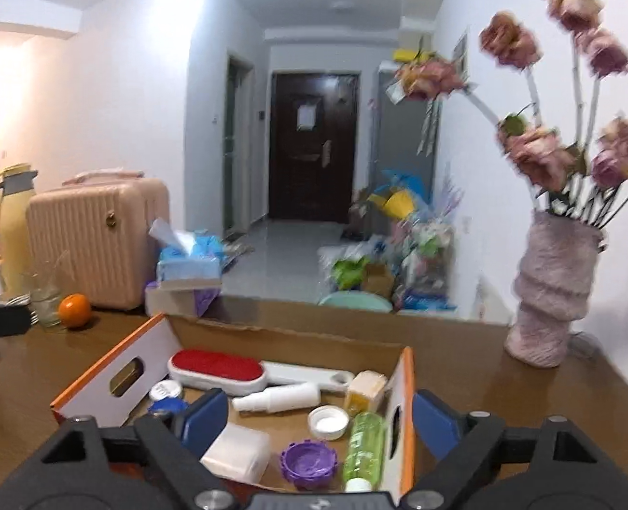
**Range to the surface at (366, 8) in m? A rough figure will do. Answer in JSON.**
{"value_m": 3.2}

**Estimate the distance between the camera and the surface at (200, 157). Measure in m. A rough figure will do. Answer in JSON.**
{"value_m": 3.0}

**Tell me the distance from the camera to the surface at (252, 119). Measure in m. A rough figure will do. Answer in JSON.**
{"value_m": 4.2}

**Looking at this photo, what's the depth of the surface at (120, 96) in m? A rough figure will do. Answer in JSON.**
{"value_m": 2.6}

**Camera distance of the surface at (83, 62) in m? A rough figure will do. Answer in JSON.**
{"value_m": 2.5}

